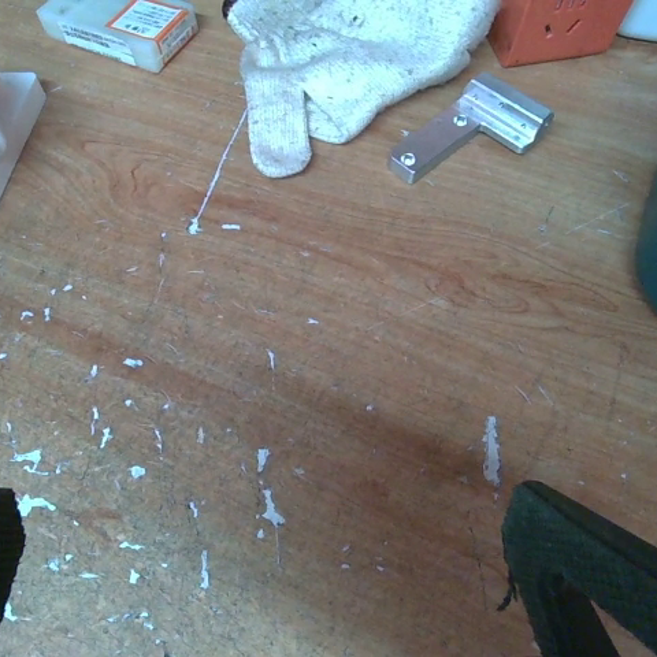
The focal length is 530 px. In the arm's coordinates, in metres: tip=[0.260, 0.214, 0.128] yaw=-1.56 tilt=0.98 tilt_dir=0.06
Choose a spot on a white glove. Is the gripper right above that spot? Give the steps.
White glove: pixel (323, 62)
Where the gripper would land: (287, 568)
Offset right in the image ≈ 0.027 m
Offset up in the image ≈ 0.254 m
Image right, in the arm's axes = (cos(yaw), sin(yaw)) = (cos(-1.56), sin(-1.56)) = (0.011, -1.000)
Image up, in the arm's axes = (-sin(yaw), cos(yaw)) = (1.000, 0.011)
Move = offset right × image right + offset up × image up = 0.027 × (0.011, -1.000) + 0.254 × (1.000, 0.011) = (0.254, -0.024) m
Target = tip + move = (0.260, 0.214) + (0.254, -0.024) = (0.514, 0.190) m
Length of the move = √(0.254² + (-0.024)²) = 0.255 m
Lined up (within 0.02 m)? 0.255 ≥ 0.02, so no
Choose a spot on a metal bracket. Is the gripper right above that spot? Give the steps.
Metal bracket: pixel (490, 108)
Where the gripper would land: (287, 568)
Offset right in the image ≈ 0.111 m
Offset up in the image ≈ 0.216 m
Image right, in the arm's axes = (cos(yaw), sin(yaw)) = (cos(-1.56), sin(-1.56)) = (0.011, -1.000)
Image up, in the arm's axes = (-sin(yaw), cos(yaw)) = (1.000, 0.011)
Move = offset right × image right + offset up × image up = 0.111 × (0.011, -1.000) + 0.216 × (1.000, 0.011) = (0.217, -0.109) m
Target = tip + move = (0.260, 0.214) + (0.217, -0.109) = (0.477, 0.105) m
Length of the move = √(0.217² + (-0.109)²) = 0.243 m
Lined up (within 0.02 m)? 0.243 ≥ 0.02, so no
